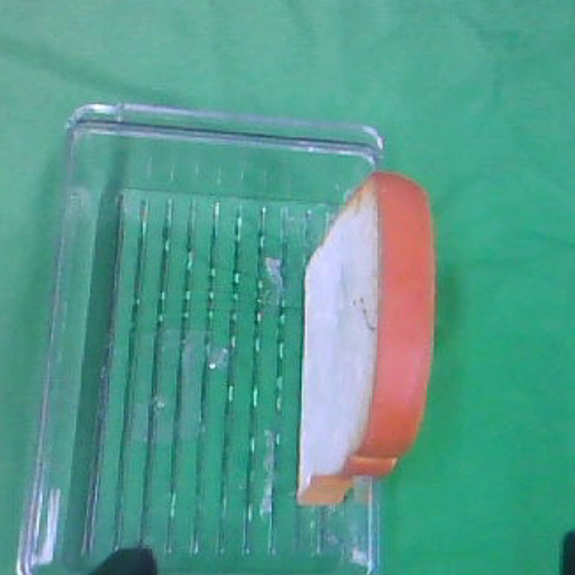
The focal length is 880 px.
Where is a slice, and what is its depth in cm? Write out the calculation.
Position in the image: (371, 272)
Edges: (363, 475), (374, 174)
Size in the image = √((374 − 363)² + (475 − 174)²) = 301 px
Actual size ≈ 10.3 cm
Distance = focal length × actual size ÷ size in the image = 880 × 10.3 ÷ 301 = 30.1 cm
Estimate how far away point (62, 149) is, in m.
0.379
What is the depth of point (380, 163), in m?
0.422
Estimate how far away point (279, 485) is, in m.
0.389
